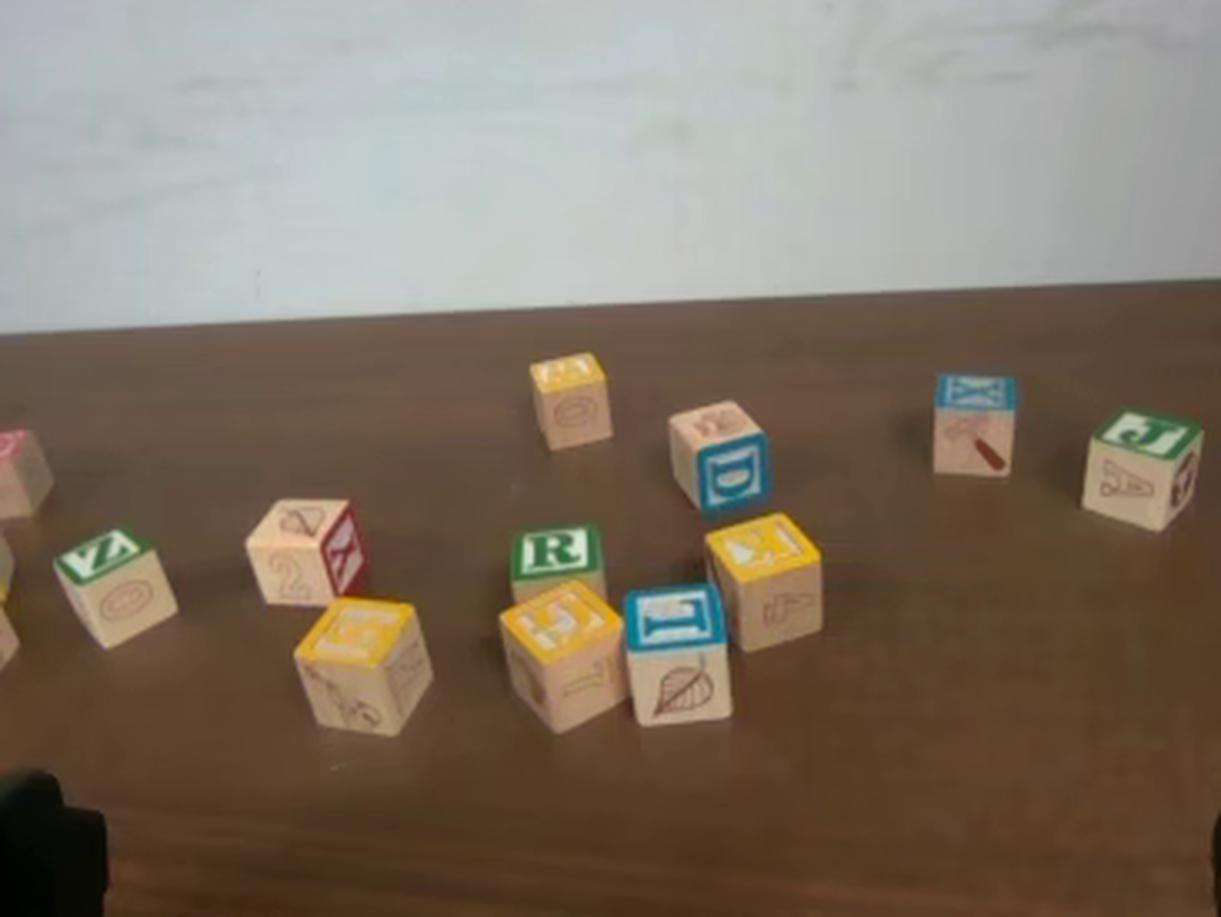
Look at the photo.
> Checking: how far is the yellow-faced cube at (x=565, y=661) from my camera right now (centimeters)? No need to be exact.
33 cm
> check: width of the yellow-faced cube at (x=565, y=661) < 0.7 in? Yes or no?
no
